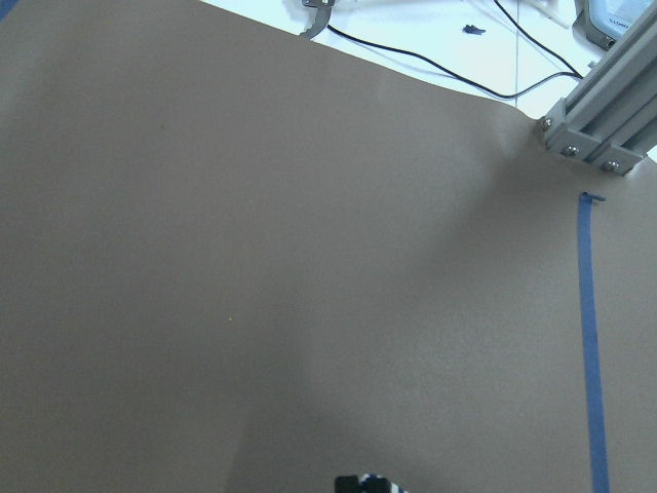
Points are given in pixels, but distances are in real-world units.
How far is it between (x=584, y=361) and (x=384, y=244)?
133 millimetres

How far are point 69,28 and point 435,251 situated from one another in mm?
264

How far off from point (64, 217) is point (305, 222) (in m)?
0.12

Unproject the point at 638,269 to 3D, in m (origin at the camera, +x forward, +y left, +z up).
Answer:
(0.316, -0.205, -0.013)

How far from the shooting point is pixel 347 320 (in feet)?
0.82

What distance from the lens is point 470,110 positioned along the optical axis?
13.57 inches

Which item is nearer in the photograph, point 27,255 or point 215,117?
point 27,255

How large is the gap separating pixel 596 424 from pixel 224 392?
0.652 feet

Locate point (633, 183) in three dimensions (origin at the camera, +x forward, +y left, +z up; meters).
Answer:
(0.352, -0.225, 0.049)

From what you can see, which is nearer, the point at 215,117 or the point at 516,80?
the point at 215,117

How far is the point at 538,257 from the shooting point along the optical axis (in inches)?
11.80

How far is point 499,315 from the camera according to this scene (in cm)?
27.3

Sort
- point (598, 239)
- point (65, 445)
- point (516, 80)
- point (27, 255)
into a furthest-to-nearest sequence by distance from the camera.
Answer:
point (516, 80)
point (598, 239)
point (27, 255)
point (65, 445)

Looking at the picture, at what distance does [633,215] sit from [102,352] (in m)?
0.35

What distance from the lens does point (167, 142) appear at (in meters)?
0.28

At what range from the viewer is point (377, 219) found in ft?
0.93

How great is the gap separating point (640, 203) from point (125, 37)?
0.37 metres

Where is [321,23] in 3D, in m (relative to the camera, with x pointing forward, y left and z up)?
(0.486, 0.007, 0.230)

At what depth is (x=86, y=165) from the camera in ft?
0.84

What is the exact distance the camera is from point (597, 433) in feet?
0.84

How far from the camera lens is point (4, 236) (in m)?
0.23

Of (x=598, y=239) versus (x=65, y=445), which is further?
(x=598, y=239)

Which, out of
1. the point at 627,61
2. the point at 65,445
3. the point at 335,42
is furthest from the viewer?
the point at 335,42
